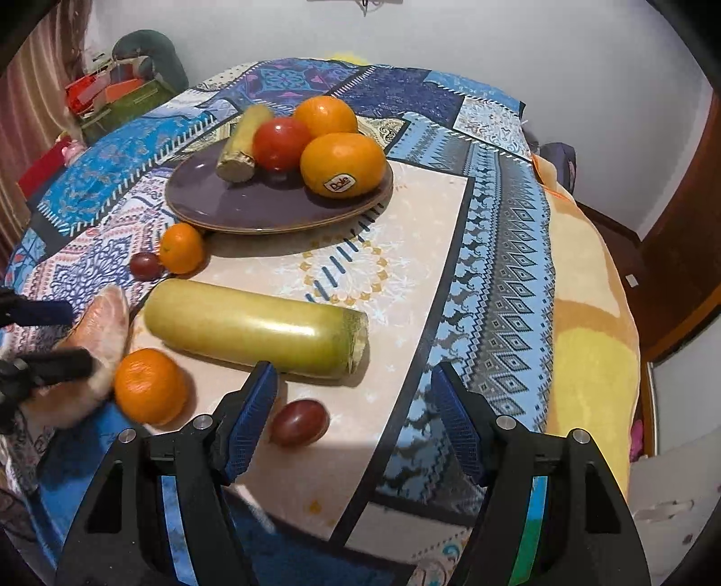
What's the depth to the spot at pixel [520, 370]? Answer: approximately 13.6cm
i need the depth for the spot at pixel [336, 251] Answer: approximately 17.5cm
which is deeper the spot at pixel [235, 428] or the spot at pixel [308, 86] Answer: the spot at pixel [308, 86]
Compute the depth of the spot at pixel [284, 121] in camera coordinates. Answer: approximately 18.1cm
